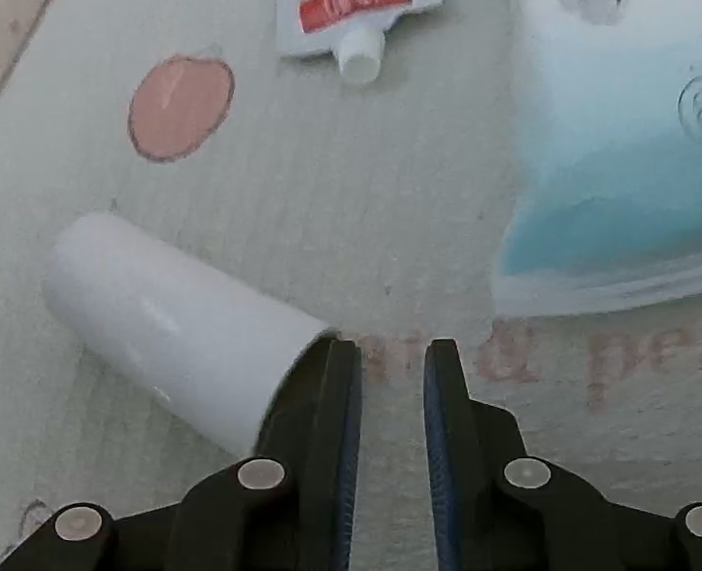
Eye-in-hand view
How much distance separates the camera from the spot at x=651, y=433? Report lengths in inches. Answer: 6.3 in.
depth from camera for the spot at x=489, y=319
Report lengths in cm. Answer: 18.8 cm.
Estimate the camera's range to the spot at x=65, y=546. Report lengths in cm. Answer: 6.9 cm.
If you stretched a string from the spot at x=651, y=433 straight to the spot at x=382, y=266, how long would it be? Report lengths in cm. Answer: 10.5 cm.
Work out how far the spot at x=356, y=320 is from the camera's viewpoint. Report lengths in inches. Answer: 7.9 in.
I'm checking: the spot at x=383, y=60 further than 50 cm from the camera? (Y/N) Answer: N.
